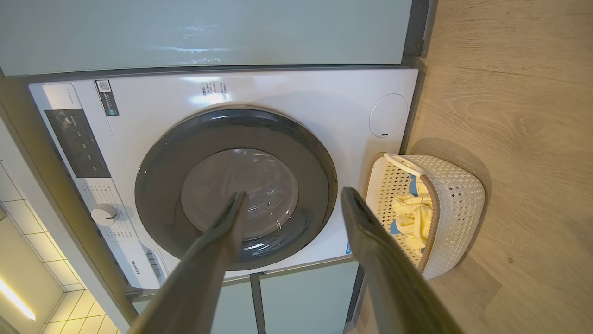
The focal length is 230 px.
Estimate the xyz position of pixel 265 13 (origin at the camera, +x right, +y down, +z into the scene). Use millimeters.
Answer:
(-56, -281, 418)

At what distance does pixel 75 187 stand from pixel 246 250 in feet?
1.424

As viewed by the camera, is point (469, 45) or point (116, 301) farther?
point (116, 301)

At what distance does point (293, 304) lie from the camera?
2.803 ft

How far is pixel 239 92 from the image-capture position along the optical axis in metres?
0.468

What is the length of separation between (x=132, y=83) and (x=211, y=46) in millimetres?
160

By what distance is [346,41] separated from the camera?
1.565ft

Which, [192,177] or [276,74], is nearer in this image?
[276,74]

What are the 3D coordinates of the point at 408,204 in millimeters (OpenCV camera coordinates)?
(250, 87, 500)

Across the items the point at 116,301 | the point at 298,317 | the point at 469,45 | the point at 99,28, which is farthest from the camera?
the point at 298,317

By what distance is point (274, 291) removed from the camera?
789 millimetres

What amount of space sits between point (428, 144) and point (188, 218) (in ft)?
2.112

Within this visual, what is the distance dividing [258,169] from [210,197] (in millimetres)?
141

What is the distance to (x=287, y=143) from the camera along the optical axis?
1.668ft

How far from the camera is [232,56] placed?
1.430 ft

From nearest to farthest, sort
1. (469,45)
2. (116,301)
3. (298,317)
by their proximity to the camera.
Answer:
(469,45) < (116,301) < (298,317)

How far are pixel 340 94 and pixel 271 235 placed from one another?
0.426 meters

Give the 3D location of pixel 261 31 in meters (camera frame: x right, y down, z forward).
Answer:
(-0.064, -0.254, 0.429)

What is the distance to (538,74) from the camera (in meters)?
0.340

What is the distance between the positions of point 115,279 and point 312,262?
1.927 ft

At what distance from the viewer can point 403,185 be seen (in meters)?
0.615

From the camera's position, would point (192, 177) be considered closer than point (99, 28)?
No

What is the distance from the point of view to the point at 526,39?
34.9 cm
